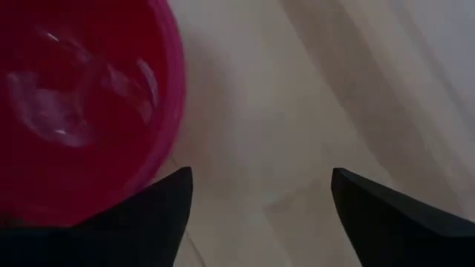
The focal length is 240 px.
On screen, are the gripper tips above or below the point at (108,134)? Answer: below
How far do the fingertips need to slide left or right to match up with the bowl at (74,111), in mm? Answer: 101 mm left
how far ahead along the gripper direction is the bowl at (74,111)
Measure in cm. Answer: 3.2 cm
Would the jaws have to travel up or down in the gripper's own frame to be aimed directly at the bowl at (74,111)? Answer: up
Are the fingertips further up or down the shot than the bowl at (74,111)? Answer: down
